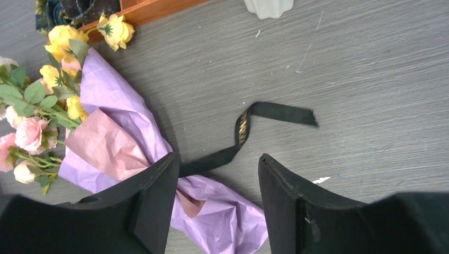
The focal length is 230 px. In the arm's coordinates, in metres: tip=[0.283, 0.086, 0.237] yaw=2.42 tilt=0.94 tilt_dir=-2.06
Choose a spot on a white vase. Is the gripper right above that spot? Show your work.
White vase: pixel (271, 10)
Spot straight below the gripper: (261, 145)
Gap right in the picture ≈ 0.020 m
Gap up in the picture ≈ 0.201 m
Picture right, in the arm's axes = (cos(yaw), sin(yaw)) = (cos(2.42), sin(2.42)) = (-0.751, 0.661)
Picture up, in the arm's axes = (-sin(yaw), cos(yaw)) = (-0.661, -0.751)
Move = gap right × picture right + gap up × picture up = 0.020 × (-0.751, 0.661) + 0.201 × (-0.661, -0.751) = (-0.148, -0.138) m
Target = tip + move = (0.283, 0.086) + (-0.148, -0.138) = (0.135, -0.052) m
Distance to move = √((-0.148)² + (-0.138)²) = 0.202 m
Lined up (within 0.02 m)? 0.202 ≥ 0.02, so no
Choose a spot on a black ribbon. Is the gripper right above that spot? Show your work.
Black ribbon: pixel (275, 111)
Spot straight below the gripper: (261, 145)
Gap right in the picture ≈ 0.022 m
Gap up in the picture ≈ 0.052 m
Picture right, in the arm's axes = (cos(yaw), sin(yaw)) = (cos(2.42), sin(2.42)) = (-0.751, 0.661)
Picture up, in the arm's axes = (-sin(yaw), cos(yaw)) = (-0.661, -0.751)
Move = gap right × picture right + gap up × picture up = 0.022 × (-0.751, 0.661) + 0.052 × (-0.661, -0.751) = (-0.051, -0.025) m
Target = tip + move = (0.283, 0.086) + (-0.051, -0.025) = (0.232, 0.061) m
Distance to move = √((-0.051)² + (-0.025)²) = 0.057 m
Lined up (within 0.02 m)? 0.057 ≥ 0.02, so no
